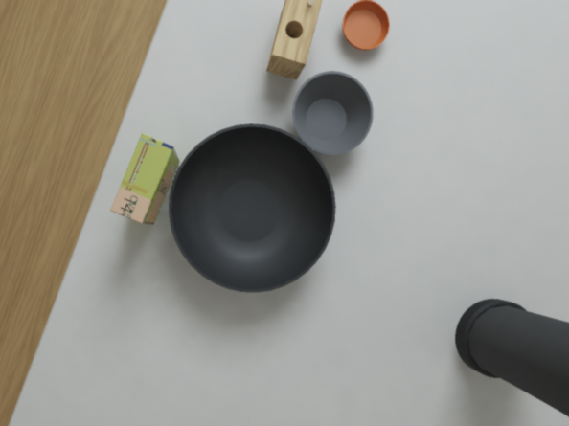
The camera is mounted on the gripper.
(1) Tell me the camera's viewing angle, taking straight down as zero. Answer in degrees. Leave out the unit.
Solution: 10
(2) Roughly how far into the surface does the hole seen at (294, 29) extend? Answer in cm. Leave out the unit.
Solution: 3.3
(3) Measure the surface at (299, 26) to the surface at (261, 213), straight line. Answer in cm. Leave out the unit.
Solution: 19.3
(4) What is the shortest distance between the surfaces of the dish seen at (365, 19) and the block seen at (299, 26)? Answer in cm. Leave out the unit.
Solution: 3.1
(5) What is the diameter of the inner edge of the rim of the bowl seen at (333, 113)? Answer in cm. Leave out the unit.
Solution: 8.1
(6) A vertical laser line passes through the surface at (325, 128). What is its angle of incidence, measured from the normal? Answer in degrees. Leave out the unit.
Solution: 0
